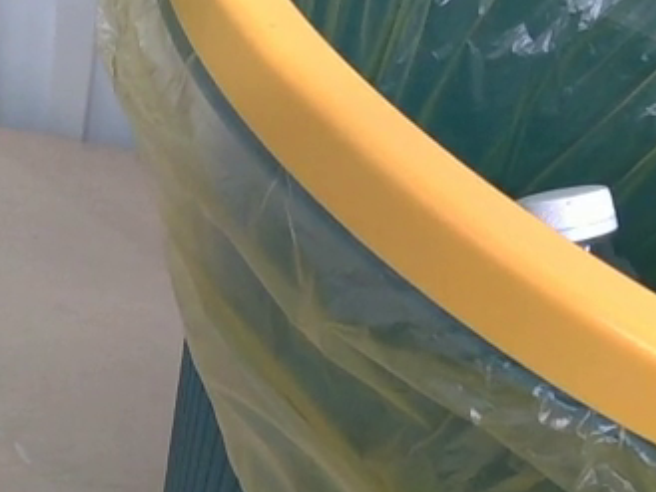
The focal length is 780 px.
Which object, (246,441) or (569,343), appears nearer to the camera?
(569,343)

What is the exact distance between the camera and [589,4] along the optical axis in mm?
307

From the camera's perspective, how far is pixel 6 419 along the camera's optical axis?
40.0cm

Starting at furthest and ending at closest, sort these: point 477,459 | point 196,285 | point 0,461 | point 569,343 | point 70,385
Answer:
point 70,385 → point 0,461 → point 196,285 → point 477,459 → point 569,343

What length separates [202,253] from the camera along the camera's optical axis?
148 mm

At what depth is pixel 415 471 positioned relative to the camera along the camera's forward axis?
13.2 centimetres

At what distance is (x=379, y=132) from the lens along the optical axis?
4.32 inches

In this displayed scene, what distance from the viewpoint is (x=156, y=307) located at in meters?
0.480

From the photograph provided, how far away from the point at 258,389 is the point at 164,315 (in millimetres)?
336

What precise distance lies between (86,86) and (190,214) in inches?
18.07

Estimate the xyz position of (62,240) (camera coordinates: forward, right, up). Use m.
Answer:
(0.500, -0.160, 0.003)

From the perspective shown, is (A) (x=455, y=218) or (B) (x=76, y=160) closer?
(A) (x=455, y=218)

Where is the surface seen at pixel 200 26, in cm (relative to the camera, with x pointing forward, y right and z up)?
(13.4, -2.1, 3.6)

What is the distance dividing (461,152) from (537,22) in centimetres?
6.5

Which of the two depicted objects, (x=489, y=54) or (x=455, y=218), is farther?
(x=489, y=54)

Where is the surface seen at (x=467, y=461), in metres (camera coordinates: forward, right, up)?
(0.122, 0.022, -0.035)

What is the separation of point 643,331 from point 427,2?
0.224 metres

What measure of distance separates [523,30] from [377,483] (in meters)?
0.228

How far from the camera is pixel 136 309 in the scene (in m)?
0.474

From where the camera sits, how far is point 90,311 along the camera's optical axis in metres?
0.464

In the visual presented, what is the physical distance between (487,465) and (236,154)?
0.064 m

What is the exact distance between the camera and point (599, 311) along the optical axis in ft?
0.318

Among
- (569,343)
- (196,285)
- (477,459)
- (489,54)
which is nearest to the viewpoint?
(569,343)
